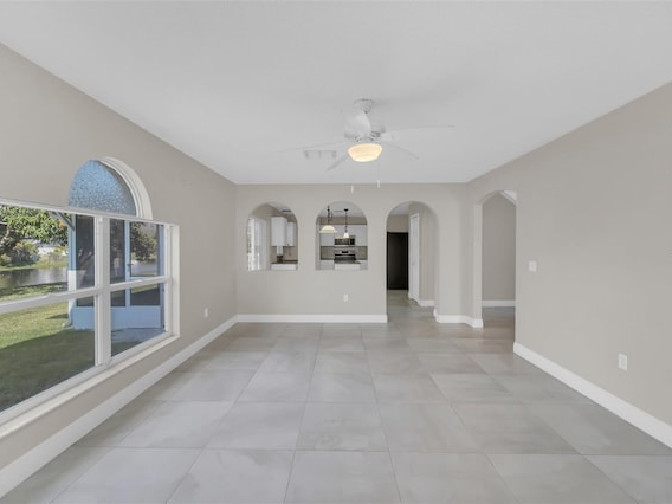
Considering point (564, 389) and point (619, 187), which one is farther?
point (564, 389)

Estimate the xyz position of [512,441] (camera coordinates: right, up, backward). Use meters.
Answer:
(1.25, -1.35, -2.25)

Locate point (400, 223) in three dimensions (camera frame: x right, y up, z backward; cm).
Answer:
(202, 91, -1000)

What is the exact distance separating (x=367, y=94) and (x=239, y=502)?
8.71 feet

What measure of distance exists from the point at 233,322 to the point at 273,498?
405 centimetres

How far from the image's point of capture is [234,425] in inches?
95.3

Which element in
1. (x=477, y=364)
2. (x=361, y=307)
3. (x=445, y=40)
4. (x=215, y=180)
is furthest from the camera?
(x=361, y=307)

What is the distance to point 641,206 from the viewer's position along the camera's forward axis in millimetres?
2394

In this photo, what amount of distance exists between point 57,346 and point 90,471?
2137mm

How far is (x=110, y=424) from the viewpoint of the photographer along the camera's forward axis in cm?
242

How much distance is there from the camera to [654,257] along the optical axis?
7.57 feet

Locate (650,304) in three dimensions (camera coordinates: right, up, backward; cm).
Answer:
(230, -39, -234)

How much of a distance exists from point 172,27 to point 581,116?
312cm

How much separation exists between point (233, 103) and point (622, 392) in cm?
385

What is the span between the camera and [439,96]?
2.32 metres

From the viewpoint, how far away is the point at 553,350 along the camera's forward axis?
3.41 m

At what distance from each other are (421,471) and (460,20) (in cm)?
251

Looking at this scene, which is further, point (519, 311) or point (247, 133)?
point (519, 311)

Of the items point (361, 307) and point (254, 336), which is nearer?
point (254, 336)

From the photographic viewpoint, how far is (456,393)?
2.99 meters

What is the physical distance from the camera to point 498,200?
7.36 metres

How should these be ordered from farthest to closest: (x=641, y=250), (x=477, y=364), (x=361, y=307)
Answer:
(x=361, y=307) > (x=477, y=364) > (x=641, y=250)

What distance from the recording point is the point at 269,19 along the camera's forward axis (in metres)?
1.54
